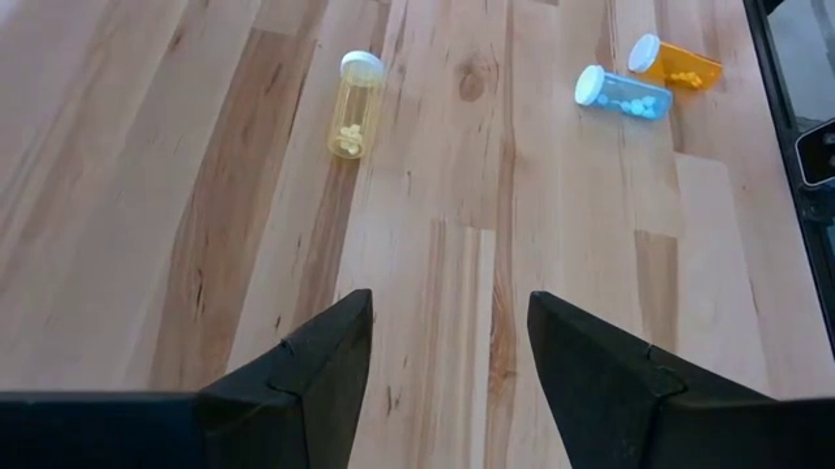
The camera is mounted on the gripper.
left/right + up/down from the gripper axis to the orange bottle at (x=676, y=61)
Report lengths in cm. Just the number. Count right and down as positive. [+18.1, -7.3]
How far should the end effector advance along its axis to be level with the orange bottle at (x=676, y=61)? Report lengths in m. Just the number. 0.245
